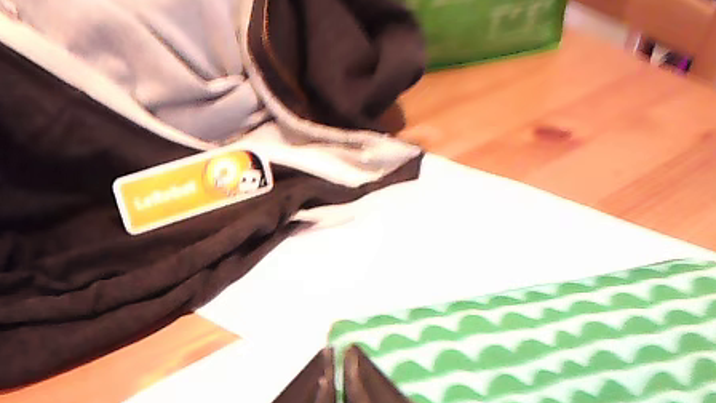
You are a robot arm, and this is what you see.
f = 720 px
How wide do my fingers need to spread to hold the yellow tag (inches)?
The yellow tag is approximately 1.5 inches in width.
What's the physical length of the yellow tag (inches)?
In the real world, the longest dimension of the yellow tag is about 3.8 inches.
